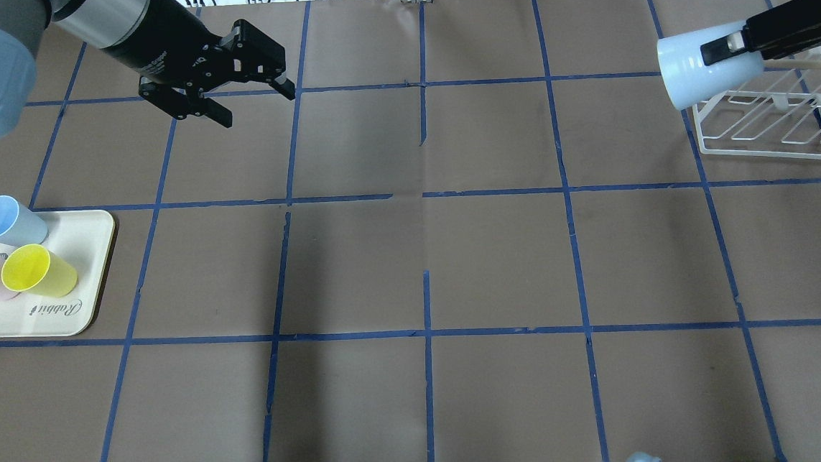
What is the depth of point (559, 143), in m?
0.909
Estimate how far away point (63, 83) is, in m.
1.038
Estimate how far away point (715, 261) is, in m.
0.805
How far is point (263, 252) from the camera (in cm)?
85.9
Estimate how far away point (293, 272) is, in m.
0.838
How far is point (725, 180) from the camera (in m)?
0.866
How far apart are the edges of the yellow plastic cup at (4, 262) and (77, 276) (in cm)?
10.0
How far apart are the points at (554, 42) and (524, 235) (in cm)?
41.7
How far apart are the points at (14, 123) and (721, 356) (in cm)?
87.6
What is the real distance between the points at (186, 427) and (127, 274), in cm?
28.2
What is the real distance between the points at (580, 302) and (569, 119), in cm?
34.4
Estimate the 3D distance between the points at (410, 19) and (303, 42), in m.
0.228
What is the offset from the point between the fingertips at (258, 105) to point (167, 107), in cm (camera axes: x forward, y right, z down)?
-3.8, -8.5, 0.9
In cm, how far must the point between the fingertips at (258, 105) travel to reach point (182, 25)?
14.3
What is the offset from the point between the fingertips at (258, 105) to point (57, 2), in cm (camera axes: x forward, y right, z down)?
-20.5, -8.5, -3.7
